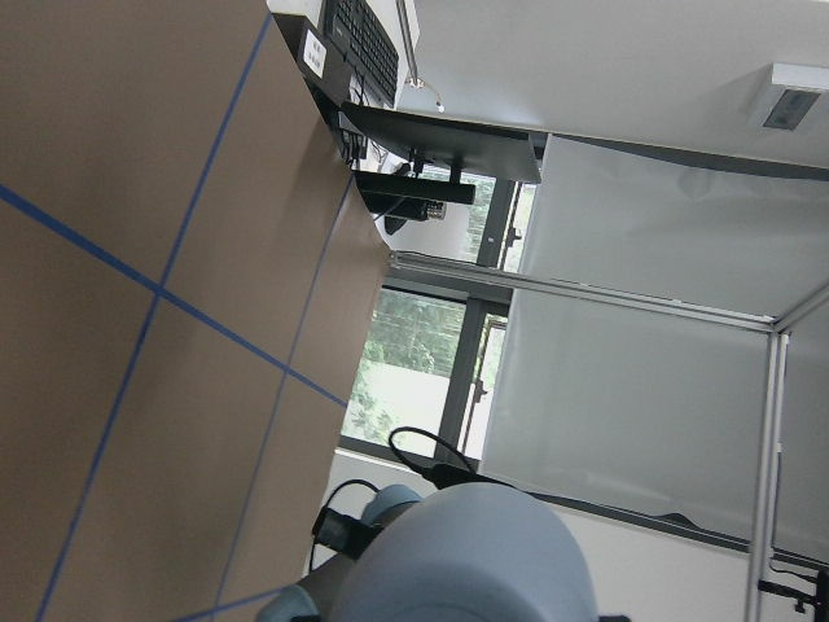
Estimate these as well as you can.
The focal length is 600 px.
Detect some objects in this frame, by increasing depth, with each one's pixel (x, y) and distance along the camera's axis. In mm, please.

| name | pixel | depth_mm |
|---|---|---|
| black computer monitor | [499, 152] | 1070 |
| aluminum frame | [777, 329] | 1297 |
| black keyboard | [363, 42] | 1324 |
| ceiling light | [786, 96] | 2238 |

